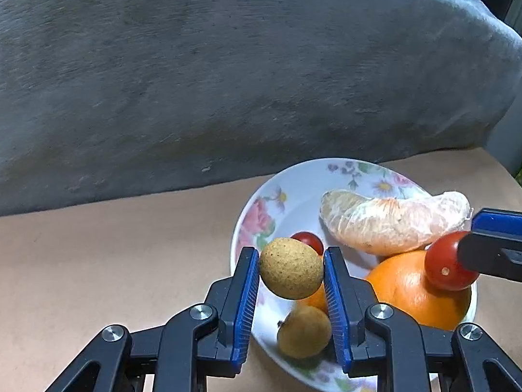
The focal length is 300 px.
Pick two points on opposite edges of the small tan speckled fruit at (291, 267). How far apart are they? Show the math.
True size ≈ 2.5 cm
Endpoints: (291, 238), (291, 299)
Size in the image = 299 − 238 = 61 px
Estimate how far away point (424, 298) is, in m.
0.135
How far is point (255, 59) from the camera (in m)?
0.168
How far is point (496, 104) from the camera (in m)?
0.290
